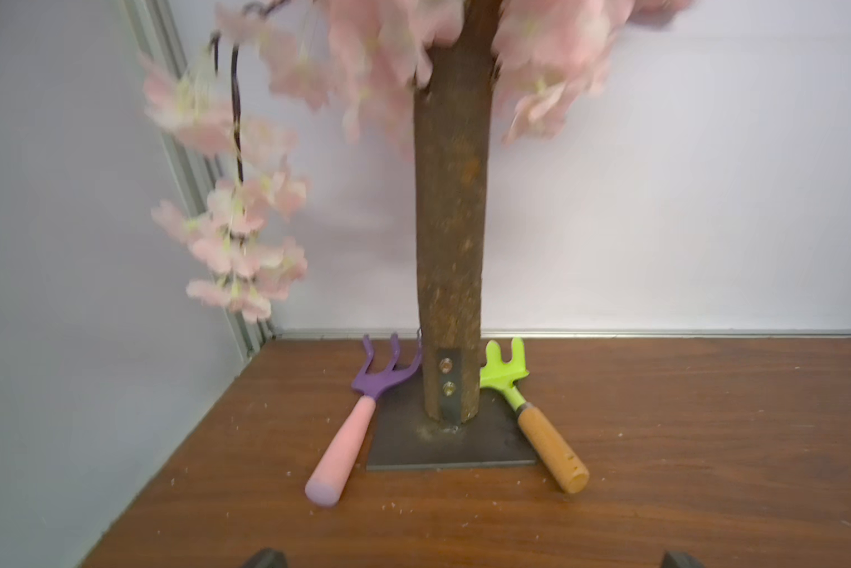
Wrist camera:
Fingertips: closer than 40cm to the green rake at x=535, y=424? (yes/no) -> yes
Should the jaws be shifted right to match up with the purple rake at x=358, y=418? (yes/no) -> no
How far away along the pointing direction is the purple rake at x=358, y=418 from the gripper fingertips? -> 20.0cm
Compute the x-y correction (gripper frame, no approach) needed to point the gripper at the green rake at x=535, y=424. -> right 5.1cm / down 11.3cm
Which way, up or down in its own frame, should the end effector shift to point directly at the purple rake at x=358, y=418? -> down
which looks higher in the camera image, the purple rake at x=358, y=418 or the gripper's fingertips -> the purple rake at x=358, y=418
